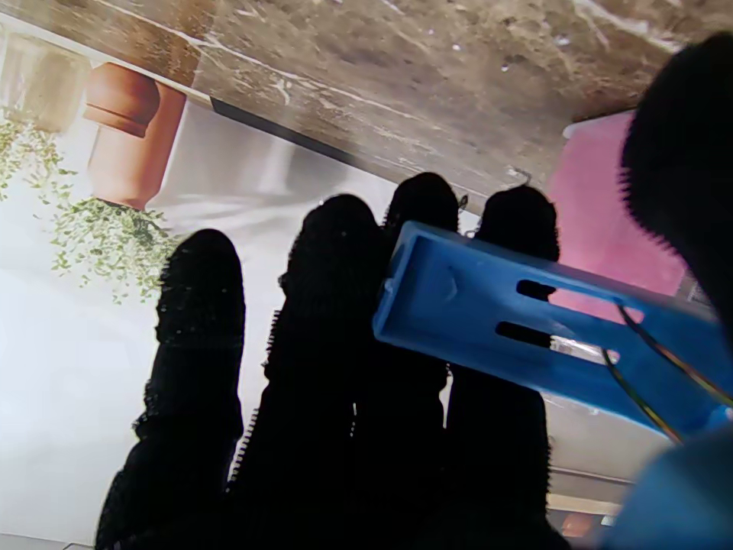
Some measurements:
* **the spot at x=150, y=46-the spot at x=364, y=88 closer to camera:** spot at x=364, y=88
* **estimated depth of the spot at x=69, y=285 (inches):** 21.1
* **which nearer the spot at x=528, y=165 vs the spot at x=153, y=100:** spot at x=528, y=165
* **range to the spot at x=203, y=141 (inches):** 21.8
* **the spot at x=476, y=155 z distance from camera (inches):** 13.0
